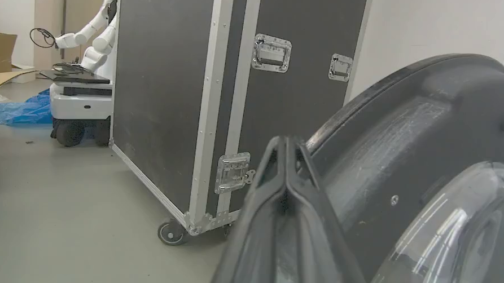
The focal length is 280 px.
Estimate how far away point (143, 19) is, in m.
0.993
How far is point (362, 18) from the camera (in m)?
1.065
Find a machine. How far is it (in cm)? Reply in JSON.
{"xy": [82, 99], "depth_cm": 170.1}
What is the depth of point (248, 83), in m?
0.808
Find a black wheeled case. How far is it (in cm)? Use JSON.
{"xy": [242, 2], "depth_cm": 71.4}
